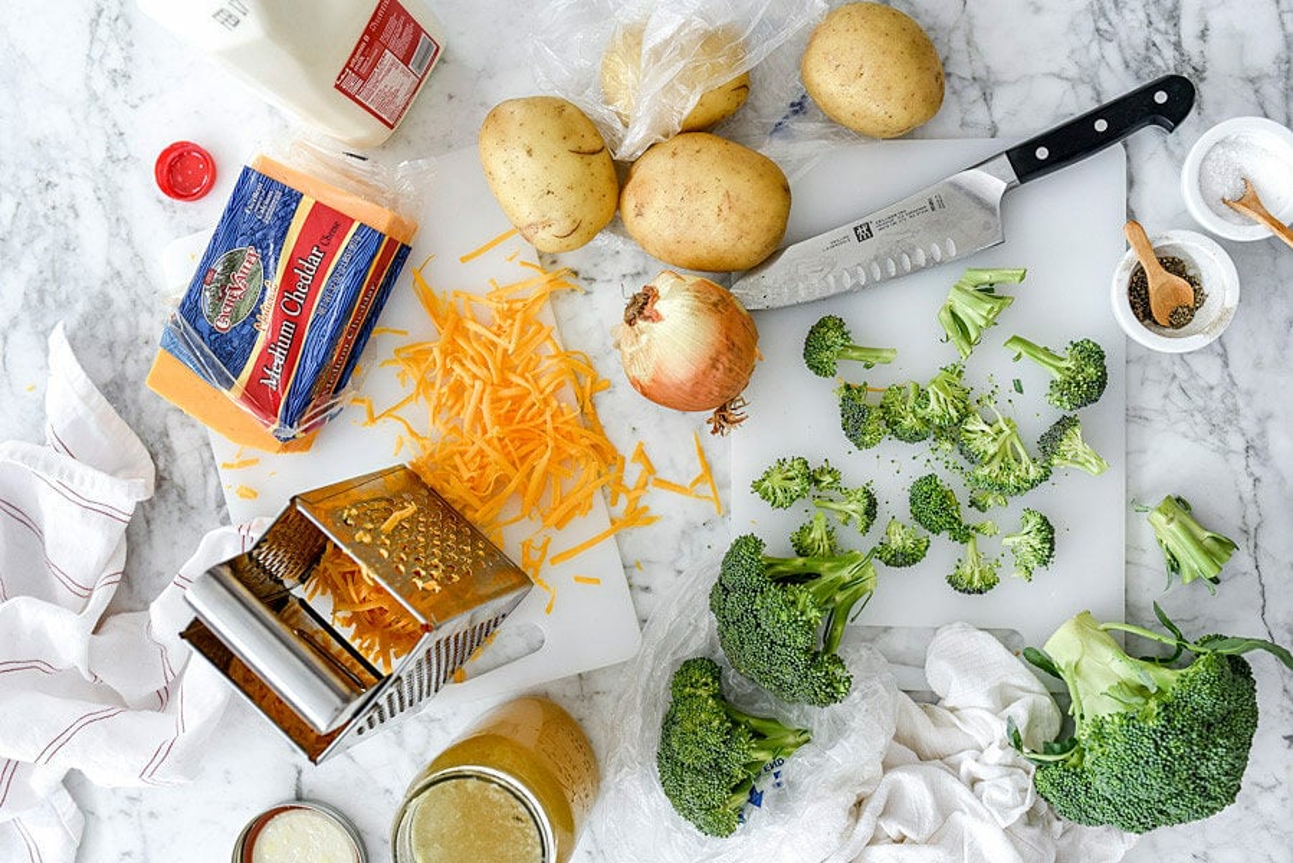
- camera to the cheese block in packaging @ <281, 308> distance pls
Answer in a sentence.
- I'd estimate 36.1 inches.
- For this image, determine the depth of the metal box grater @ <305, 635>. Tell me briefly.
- Close to 33.1 inches.
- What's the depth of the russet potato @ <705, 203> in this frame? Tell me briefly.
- Estimated at 34.9 inches.
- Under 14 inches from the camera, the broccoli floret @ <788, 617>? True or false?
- False
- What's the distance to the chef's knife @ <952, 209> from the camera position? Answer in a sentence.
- It's roughly 36.2 inches from the lens.
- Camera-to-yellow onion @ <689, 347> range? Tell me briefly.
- 34.8 inches from the camera.
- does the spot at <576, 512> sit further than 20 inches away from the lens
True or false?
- True
